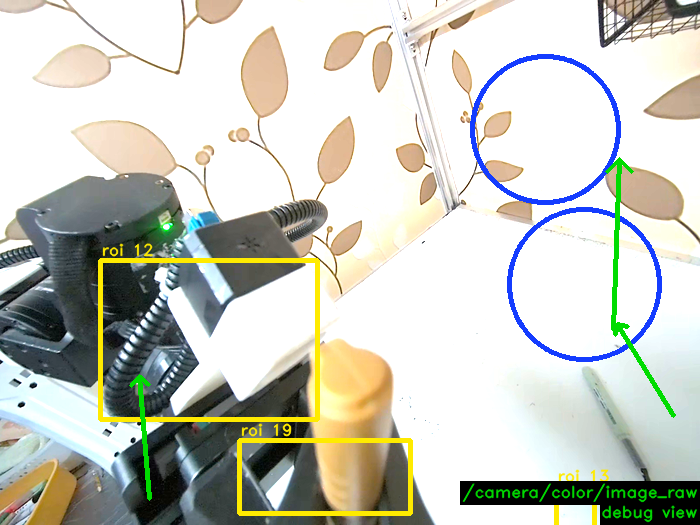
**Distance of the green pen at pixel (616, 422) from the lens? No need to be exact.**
Somewhere near 0.33 m.

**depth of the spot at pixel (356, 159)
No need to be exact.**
About 0.74 m from the camera.

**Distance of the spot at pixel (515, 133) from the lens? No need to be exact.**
I'd say 0.60 m.

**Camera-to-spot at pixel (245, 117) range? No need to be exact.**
Approximately 0.61 m.

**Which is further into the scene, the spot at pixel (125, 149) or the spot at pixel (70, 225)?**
The spot at pixel (125, 149) is more distant.

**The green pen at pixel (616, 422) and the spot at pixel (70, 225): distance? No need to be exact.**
roughly 0.51 m

